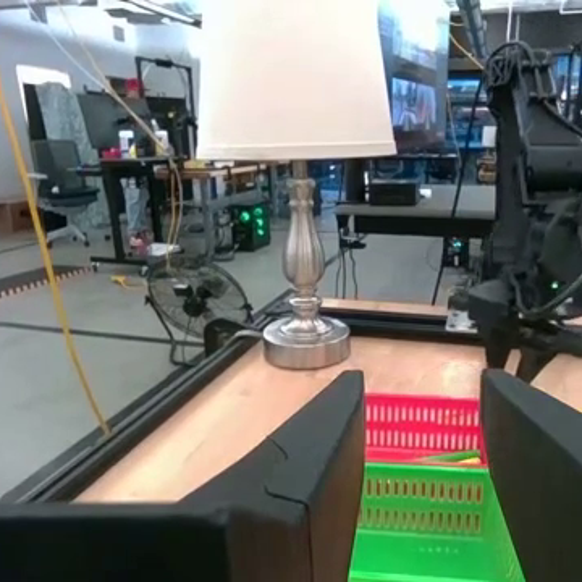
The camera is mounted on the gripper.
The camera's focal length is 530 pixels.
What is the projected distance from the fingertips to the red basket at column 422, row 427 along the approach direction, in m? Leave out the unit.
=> 0.361
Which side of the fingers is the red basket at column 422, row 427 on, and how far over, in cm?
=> 4.4 to the right
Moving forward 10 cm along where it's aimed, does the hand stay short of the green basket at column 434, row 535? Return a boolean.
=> True
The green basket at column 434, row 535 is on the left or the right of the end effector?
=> right
